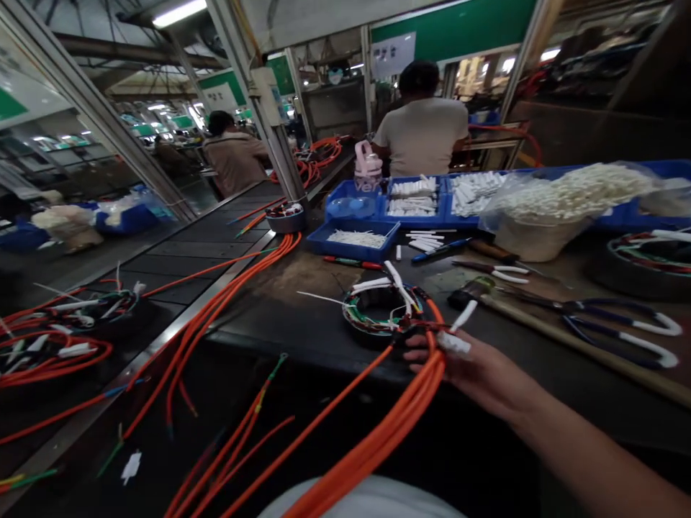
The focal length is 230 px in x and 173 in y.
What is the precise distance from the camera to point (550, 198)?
383mm

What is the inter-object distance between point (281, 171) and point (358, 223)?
31.3 centimetres

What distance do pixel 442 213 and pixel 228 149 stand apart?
1.519 metres

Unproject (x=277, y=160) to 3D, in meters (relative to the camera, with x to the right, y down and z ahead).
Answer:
(-0.195, -0.370, 0.617)

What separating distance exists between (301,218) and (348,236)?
179 mm

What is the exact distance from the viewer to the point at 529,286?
1.407ft

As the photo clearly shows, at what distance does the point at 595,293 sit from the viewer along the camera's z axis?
0.406 m

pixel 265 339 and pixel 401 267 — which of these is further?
pixel 401 267

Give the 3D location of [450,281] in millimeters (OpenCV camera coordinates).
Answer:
(201, 57, 462)

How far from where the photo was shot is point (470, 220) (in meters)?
0.560

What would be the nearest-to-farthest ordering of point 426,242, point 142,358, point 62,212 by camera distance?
point 142,358 < point 426,242 < point 62,212

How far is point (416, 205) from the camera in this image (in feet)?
2.195

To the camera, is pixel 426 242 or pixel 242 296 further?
pixel 426 242

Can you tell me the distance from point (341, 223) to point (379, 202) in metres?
0.124

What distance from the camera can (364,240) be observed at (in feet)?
1.934

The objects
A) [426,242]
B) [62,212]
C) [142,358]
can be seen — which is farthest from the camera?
[62,212]

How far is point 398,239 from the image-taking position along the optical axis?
596 millimetres

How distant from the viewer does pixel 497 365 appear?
0.235 m

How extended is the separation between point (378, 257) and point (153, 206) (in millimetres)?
1020

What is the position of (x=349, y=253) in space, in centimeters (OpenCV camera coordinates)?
(0.5, -1.7, 52.0)

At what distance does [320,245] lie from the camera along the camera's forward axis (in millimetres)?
551

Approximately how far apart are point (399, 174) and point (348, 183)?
0.791m
